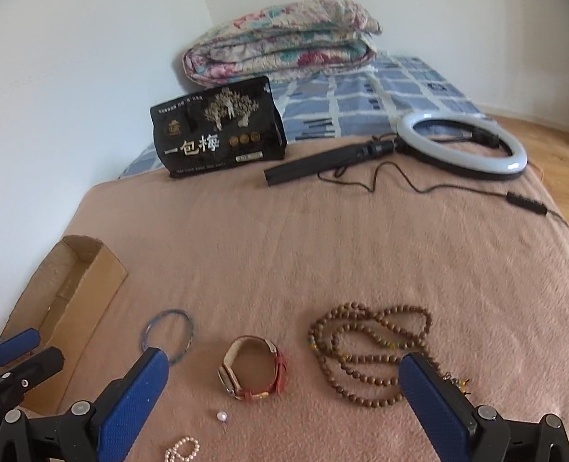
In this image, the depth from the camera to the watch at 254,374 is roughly 0.220 meters.
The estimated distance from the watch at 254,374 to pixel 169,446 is 0.109 meters.
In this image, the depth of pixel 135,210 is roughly 0.485 meters.
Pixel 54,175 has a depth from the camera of 0.503 meters.
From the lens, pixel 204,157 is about 0.482 meters away.
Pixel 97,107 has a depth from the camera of 0.620 meters.
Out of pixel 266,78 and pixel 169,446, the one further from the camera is pixel 266,78.
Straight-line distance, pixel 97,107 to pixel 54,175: 0.249 meters.
